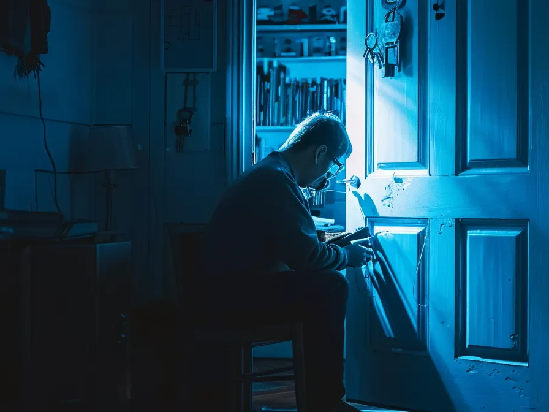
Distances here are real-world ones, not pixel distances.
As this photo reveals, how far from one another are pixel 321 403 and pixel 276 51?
105 inches

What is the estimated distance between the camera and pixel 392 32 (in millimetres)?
2718

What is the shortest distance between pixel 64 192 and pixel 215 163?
2.21 ft

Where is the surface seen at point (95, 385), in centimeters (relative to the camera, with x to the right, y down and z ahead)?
(-57, 58, 241)

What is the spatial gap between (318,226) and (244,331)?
1.17m

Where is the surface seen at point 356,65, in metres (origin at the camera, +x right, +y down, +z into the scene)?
(0.33, -0.56, 2.87)

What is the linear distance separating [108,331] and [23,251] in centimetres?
43

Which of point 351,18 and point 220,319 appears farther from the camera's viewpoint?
point 351,18

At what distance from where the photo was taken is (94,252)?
2.35 meters

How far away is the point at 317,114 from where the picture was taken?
2.50 meters

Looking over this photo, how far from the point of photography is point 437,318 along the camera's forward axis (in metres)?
2.61

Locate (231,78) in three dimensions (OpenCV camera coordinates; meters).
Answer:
(-0.19, -0.58, 3.32)

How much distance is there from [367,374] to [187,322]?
2.81 ft

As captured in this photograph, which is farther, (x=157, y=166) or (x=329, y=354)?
(x=157, y=166)

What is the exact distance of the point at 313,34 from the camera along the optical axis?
4343 millimetres

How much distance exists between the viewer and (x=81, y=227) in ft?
7.98

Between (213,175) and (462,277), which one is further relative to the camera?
(213,175)

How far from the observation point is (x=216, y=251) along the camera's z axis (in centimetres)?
225

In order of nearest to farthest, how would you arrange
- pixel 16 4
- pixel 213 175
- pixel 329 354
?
pixel 329 354 → pixel 16 4 → pixel 213 175

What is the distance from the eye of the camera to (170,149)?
3417 mm

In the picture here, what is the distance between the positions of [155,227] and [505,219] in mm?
1659

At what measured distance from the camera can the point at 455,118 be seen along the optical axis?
2578mm

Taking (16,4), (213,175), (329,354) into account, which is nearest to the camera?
(329,354)
